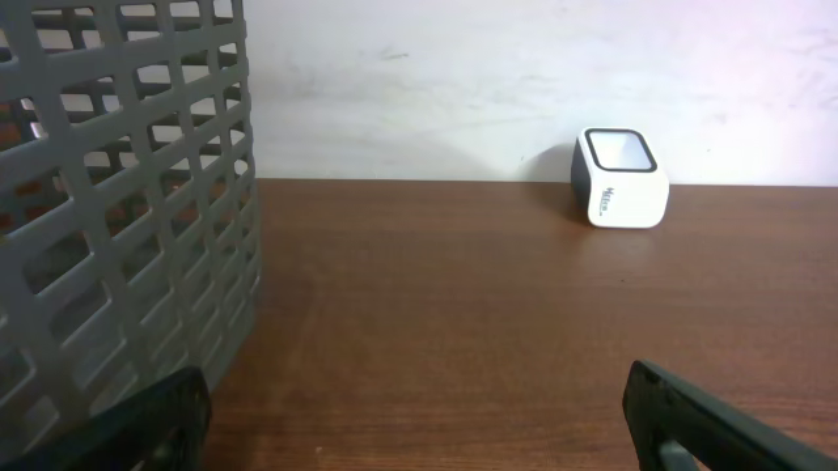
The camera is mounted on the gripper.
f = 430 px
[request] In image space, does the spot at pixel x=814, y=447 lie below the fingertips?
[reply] yes
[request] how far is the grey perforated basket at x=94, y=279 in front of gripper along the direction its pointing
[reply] 6.6 centimetres
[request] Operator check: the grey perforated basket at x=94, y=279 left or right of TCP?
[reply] left
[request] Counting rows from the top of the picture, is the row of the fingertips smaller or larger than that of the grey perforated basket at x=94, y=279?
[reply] larger
